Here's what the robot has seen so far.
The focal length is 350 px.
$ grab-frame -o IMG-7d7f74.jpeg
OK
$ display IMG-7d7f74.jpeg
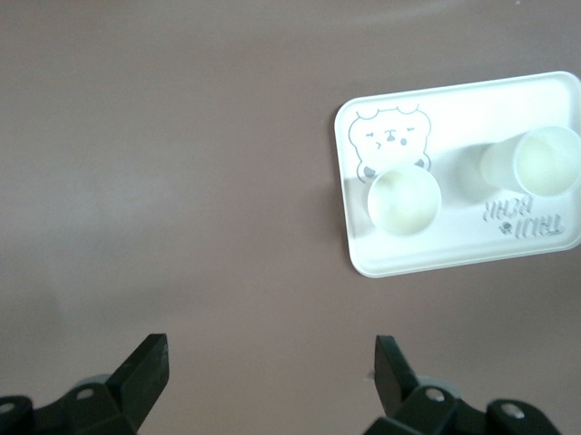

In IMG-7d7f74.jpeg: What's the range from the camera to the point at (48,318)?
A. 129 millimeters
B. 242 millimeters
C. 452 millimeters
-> C
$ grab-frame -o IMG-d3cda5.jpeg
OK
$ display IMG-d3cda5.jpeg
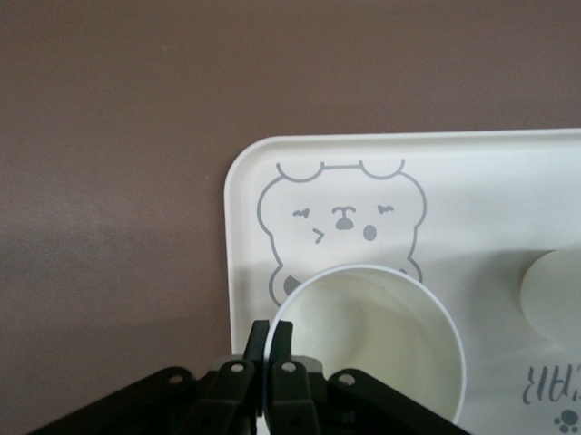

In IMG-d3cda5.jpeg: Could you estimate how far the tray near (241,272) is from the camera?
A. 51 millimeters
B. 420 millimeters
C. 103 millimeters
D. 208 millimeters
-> D
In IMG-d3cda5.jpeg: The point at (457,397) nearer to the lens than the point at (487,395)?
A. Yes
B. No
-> A
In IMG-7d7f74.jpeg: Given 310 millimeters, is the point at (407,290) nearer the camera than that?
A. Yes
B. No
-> B
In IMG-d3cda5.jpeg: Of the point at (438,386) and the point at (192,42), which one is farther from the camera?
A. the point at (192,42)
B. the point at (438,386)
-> A
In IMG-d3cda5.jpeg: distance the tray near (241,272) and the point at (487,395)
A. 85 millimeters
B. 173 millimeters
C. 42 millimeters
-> B
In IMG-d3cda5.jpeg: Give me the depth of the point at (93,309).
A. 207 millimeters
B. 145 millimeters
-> A
